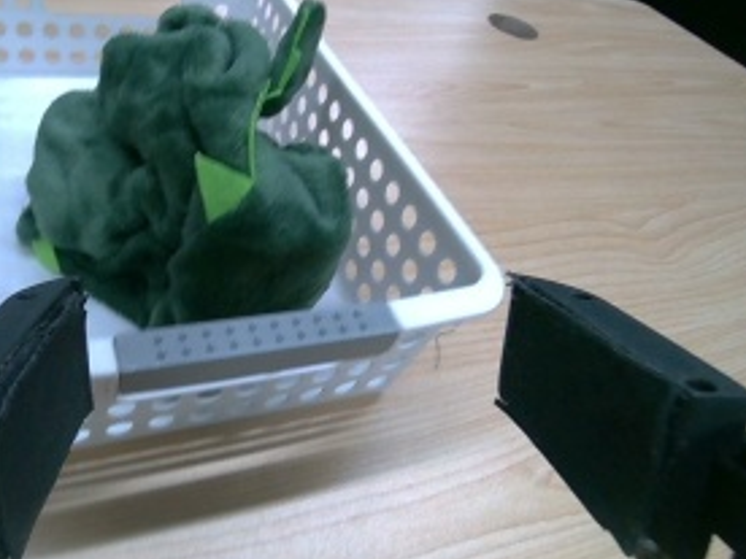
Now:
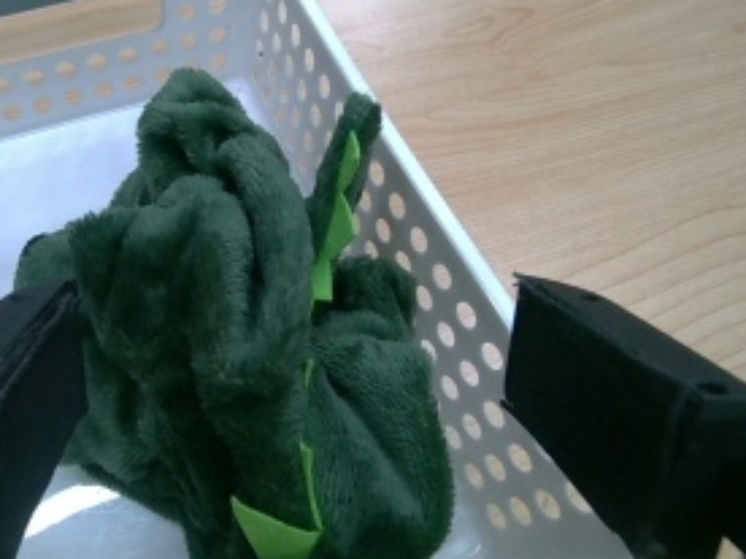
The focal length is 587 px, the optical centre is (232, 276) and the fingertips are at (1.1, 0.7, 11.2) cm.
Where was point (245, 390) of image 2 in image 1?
[217, 87]
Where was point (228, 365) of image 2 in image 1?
[208, 78]
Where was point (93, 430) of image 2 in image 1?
[87, 207]
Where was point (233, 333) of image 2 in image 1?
[213, 68]
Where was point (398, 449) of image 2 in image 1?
[315, 190]
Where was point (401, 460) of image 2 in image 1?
[316, 195]
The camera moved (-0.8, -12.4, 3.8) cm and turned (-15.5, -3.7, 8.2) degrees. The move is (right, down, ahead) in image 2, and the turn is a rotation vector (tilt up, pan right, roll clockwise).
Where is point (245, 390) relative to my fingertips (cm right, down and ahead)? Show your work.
In image 1: (217, 87)
Lens distortion: small
Without the rotation = (217, 87) rotated by (15.5, 3.7, -8.2) degrees = (213, -107)
Shift in y = -107 − 390 = -497 px
Pixels from centre = -107 − 276 = -383 px
Depth = (focal length × move down − pixels from centre × move ahead) / shift = (587 × (-12.4) − (-383) × 3.8) / (-497) = (-7278.8 − (-1455.4)) / (-497) = -5823.4 / (-497) = 11.7 cm
Right of the camera = (x − centre x) × depth / focal length = (245 − 232) × 11.7 / 587 = 0.3 cm
Down from the camera = (y − centre y) × depth / focal length = (390 − 276) × 11.7 / 587 = 2.3 cm
From the fingertips = (right, down, depth) − fingertips = (0.3, 2.3, 11.7) − (1.1, 0.7, 11.2) = (-0.8, 1.6, 0.5) cm
Would the fingertips close on that exact spot? maybe
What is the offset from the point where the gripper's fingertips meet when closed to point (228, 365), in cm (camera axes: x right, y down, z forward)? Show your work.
In image 1: (208, 78)
Lens distortion: small
Without the rotation = (208, 78) rotated by (15.5, 3.7, -8.2) degrees = (201, -117)
Shift in y = -117 − 365 = -482 px
Pixels from centre = -117 − 276 = -393 px
Depth = (focal length × move down − pixels from centre × move ahead) / shift = (587 × (-12.4) − (-393) × 3.8) / (-482) = (-7278.8 − (-1493.4)) / (-482) = -5785.4 / (-482) = 12.0 cm
Right of the camera = (x − centre x) × depth / focal length = (228 − 232) × 12.0 / 587 = -0.1 cm
Down from the camera = (y − centre y) × depth / focal length = (365 − 276) × 12.0 / 587 = 1.8 cm
From the fingertips = (right, down, depth) − fingertips = (-0.1, 1.8, 12.0) − (1.1, 0.7, 11.2) = (-1.2, 1.1, 0.8) cm
Would the fingertips close on that exact spot? maybe
